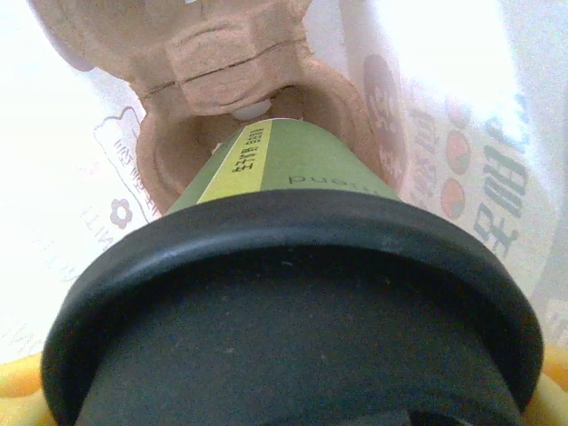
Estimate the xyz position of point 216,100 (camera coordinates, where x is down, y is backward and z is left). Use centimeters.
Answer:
(-5.7, -17.2, 3.3)

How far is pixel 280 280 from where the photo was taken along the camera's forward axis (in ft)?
0.207

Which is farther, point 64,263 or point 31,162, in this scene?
point 64,263

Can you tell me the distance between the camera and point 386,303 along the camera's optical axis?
61 millimetres

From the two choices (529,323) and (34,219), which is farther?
(34,219)

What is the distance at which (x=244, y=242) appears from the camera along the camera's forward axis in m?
0.060

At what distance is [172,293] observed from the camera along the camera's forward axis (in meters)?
0.066

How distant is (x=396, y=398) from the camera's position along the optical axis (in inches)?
1.72

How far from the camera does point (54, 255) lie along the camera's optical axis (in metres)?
0.229

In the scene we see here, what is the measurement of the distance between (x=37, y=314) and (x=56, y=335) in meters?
0.232

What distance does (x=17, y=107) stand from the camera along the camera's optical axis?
0.626 ft

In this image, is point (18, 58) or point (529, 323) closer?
point (529, 323)

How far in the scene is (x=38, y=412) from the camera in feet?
0.225

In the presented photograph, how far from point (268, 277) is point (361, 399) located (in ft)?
0.088

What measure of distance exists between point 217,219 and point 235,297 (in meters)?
0.014

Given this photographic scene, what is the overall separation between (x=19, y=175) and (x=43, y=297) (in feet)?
0.293

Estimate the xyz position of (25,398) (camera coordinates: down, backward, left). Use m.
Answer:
(0.036, -0.070, 0.052)

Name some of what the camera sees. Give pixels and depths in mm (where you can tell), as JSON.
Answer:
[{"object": "brown pulp carrier", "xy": [223, 80]}, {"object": "takeout coffee", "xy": [293, 293], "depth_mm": 61}]
